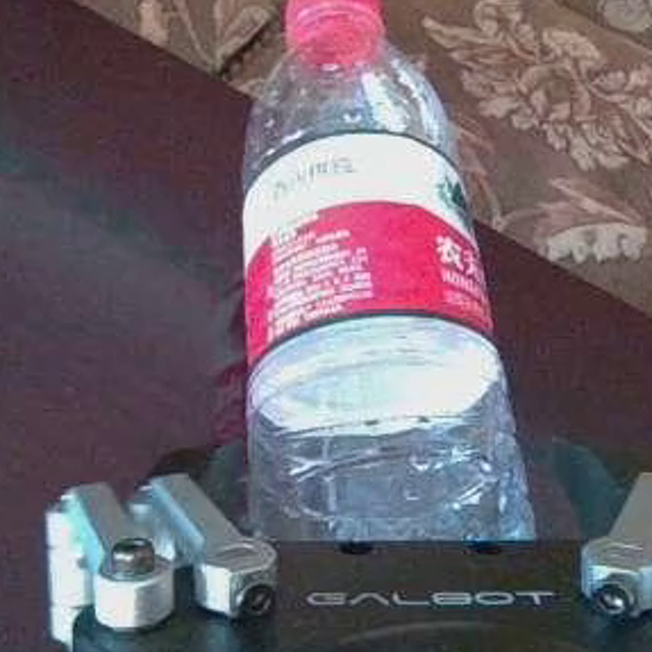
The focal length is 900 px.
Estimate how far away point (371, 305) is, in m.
0.205
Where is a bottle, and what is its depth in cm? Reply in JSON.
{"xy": [380, 421], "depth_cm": 19.4}
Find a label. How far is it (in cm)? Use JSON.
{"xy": [355, 223], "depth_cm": 21.9}
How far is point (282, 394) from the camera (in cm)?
20.1
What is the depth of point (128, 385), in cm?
24.4
